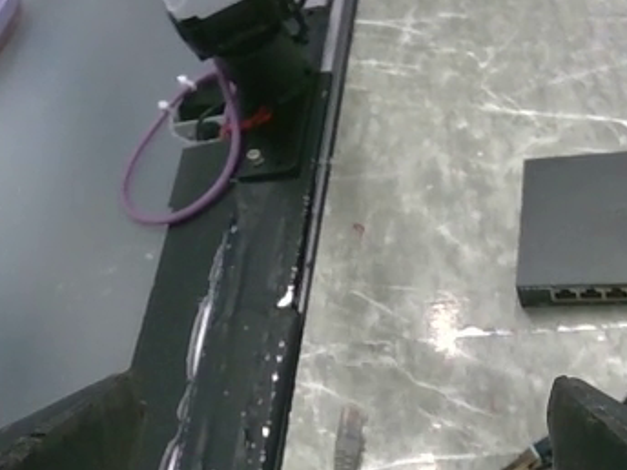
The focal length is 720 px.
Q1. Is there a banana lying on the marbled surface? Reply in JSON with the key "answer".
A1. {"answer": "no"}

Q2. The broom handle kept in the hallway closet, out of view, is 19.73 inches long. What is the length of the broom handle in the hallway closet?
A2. 19.73 inches

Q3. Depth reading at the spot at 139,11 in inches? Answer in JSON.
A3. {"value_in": 31.9}

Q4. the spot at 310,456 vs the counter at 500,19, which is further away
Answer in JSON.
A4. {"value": "counter at 500,19"}

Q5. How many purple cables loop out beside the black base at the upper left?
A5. There is one purple cable.

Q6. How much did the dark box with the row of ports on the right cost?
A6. The photo doesn't show what it cost, so I can't tell.

